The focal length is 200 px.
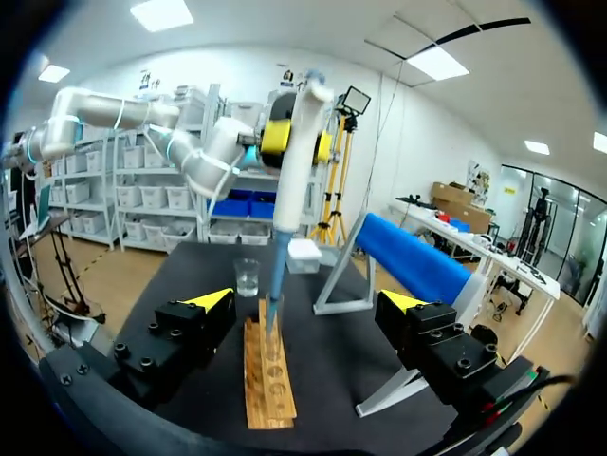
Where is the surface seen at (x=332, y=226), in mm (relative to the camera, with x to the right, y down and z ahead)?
(279, 49, 2235)

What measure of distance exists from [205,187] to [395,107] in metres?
2.966

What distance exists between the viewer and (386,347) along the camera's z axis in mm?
364

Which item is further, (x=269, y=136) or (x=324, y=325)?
(x=324, y=325)

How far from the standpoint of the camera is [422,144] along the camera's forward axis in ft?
8.696

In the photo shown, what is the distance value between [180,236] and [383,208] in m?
2.633

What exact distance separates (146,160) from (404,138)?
10.963 ft

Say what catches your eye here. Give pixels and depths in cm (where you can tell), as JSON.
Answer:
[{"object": "pipette", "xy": [295, 161], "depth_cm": 15.6}, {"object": "rack", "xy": [267, 365], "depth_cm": 22.9}, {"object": "small white box", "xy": [303, 251], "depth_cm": 65.6}, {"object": "tube", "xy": [273, 318], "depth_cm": 21.0}, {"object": "beaker", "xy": [248, 277]}]

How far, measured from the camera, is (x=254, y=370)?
10.60 inches

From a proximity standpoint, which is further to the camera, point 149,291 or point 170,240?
point 170,240

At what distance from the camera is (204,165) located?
0.353m

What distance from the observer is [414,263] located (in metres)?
0.251

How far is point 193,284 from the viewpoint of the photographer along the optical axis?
1.594 feet

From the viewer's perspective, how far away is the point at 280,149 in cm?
15.5

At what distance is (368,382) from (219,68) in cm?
288.5

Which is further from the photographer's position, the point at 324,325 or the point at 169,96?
the point at 169,96

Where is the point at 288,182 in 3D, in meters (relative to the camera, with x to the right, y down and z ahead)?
(-0.015, -0.032, 0.162)

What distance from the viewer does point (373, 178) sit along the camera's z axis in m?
2.621
